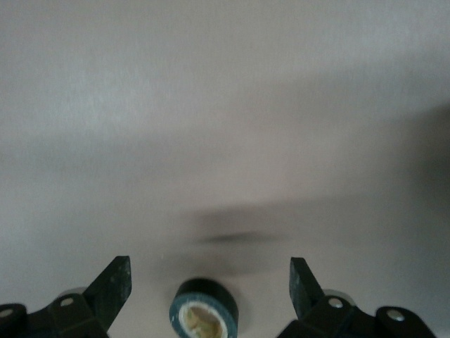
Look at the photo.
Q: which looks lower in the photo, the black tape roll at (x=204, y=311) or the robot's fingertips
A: The black tape roll at (x=204, y=311)
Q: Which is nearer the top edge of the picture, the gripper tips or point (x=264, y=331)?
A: The gripper tips
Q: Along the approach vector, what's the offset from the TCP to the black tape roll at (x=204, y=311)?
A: Roughly 34 millimeters
